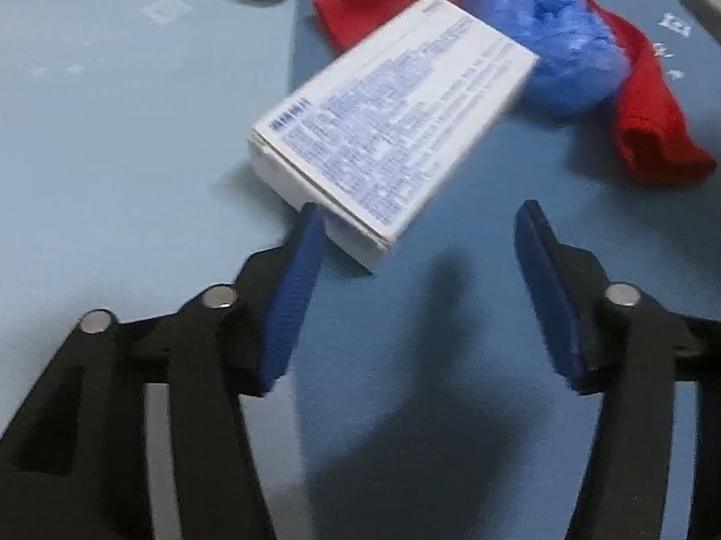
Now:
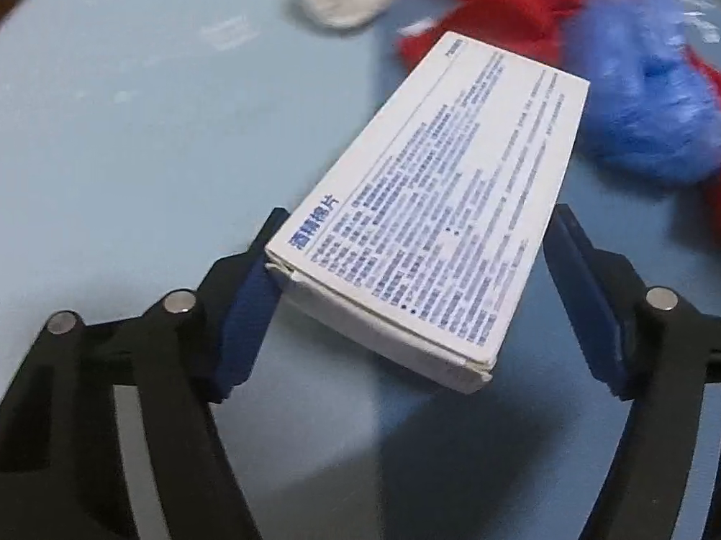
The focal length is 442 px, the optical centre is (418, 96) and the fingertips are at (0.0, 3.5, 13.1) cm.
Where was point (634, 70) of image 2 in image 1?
[525, 6]
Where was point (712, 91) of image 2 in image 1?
[605, 27]
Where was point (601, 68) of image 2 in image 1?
[494, 5]
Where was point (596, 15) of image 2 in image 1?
out of view
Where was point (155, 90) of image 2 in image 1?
[102, 63]
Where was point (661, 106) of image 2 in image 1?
[549, 35]
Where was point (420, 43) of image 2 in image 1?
[332, 4]
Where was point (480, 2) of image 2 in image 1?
out of view
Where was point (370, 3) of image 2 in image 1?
out of view
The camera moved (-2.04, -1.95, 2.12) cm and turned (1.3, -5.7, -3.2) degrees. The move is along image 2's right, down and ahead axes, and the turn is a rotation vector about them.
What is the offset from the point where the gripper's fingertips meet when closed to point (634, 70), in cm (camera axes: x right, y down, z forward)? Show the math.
Match in image 1: (525, 6)
Lens distortion: too large to triangulate
Depth ≈ 16.5 cm
Right of the camera ≈ 8.8 cm
Down from the camera ≈ -1.1 cm
From the fingertips = (right, down, depth) - fingertips = (8.8, -1.1, 16.5) - (0.0, 3.5, 13.1) = (8.8, -4.6, 3.4) cm
Between the fingers? no
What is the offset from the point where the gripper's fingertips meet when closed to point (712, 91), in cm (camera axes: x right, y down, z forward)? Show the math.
Match in image 1: (605, 27)
Lens distortion: too large to triangulate
Depth ≈ 16.5 cm
Right of the camera ≈ 13.0 cm
Down from the camera ≈ -0.2 cm
From the fingertips = (right, down, depth) - fingertips = (13.0, -0.2, 16.5) - (0.0, 3.5, 13.1) = (13.0, -3.7, 3.4) cm
Between the fingers? no
